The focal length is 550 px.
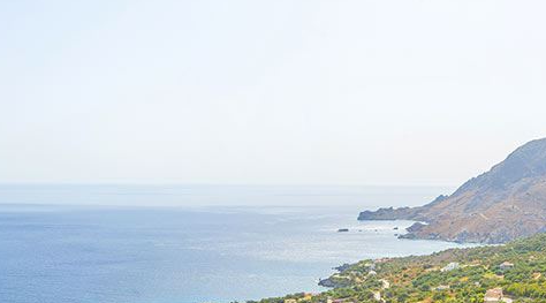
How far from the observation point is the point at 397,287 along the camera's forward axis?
7887 centimetres

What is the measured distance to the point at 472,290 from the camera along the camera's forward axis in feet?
186

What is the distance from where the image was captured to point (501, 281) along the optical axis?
6046 centimetres

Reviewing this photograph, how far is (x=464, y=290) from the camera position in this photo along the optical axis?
58302 millimetres

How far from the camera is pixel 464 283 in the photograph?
64695 millimetres

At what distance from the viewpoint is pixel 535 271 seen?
6593cm

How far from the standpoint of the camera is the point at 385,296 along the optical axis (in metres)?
71.1

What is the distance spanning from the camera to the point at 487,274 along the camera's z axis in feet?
234
